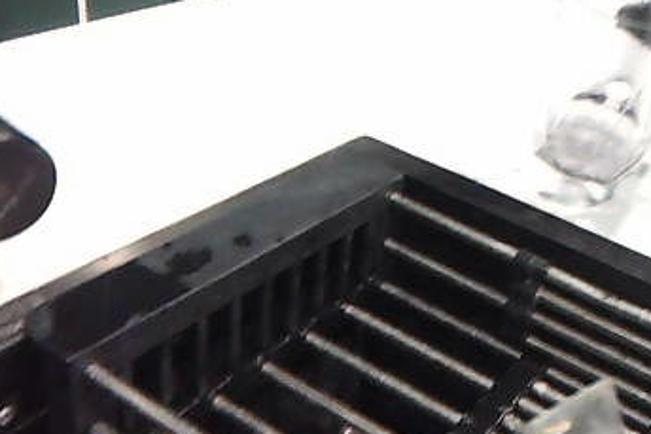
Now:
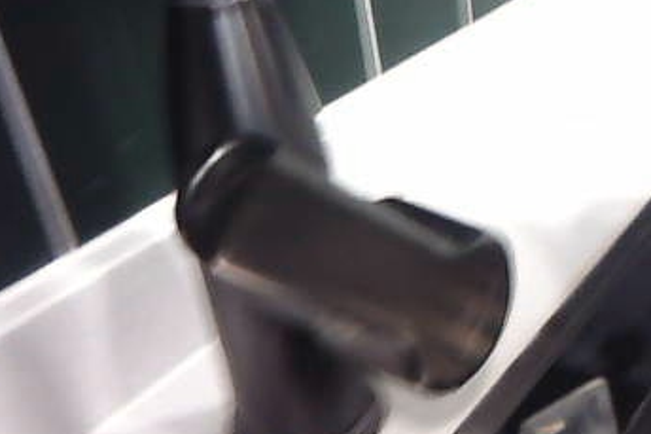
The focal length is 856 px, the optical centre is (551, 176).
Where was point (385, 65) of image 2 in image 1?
[94, 14]
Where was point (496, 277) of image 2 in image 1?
[34, 172]
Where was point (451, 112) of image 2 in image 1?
[160, 66]
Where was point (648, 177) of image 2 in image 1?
[309, 149]
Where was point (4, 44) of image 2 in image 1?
out of view
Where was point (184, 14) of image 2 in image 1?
out of view
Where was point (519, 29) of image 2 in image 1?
[248, 11]
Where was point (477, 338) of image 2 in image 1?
[9, 208]
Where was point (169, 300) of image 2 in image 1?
out of view
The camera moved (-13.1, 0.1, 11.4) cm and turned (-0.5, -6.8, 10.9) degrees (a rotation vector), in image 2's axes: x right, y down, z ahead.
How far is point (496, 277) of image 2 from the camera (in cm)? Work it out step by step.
Same point in image 1: (34, 172)
Lens distortion: small
With the camera's turn undone = (34, 172) rotated by (0.5, 6.8, -10.9) degrees = (171, 248)
Shift in x = 171 - 496 = -325 px
Pixels from centre = 171 - 551 = -380 px
Depth = (focal length · move right - pixels from centre · move ahead) / shift = (856 · (-13.1) - (-380) · 11.4) / (-325) = (-11213.6 - (-4332)) / (-325) = -6881.6 / (-325) = 21.2 cm
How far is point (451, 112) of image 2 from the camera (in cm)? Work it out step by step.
Same point in image 1: (160, 66)
Lens distortion: small
With the camera's turn undone = (160, 66) rotated by (0.5, 6.8, -10.9) degrees = (263, 127)
Shift in x = 263 - 451 = -188 px
Pixels from centre = 263 - 551 = -288 px
Depth = (focal length · move right - pixels from centre · move ahead) / shift = (856 · (-13.1) - (-288) · 11.4) / (-188) = (-11213.6 - (-3283.2)) / (-188) = -7930.4 / (-188) = 42.2 cm
